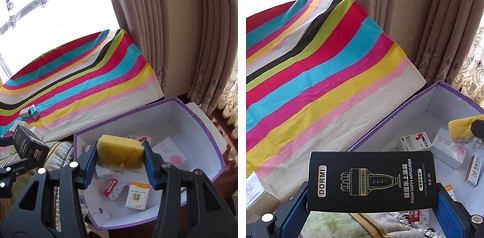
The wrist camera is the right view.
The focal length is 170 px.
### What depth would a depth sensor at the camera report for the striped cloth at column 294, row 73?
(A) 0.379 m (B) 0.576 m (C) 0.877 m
A

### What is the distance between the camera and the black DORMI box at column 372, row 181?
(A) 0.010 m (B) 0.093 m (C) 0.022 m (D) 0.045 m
B

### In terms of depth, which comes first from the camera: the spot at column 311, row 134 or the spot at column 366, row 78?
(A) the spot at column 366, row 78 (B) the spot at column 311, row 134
B

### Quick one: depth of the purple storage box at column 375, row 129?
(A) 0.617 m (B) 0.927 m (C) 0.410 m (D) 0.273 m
D

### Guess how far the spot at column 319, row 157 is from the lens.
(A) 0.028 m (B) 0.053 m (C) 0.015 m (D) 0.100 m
D

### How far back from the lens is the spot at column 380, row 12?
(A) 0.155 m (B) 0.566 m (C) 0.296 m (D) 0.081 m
B

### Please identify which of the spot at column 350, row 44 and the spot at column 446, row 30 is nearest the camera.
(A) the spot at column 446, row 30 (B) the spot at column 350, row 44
B

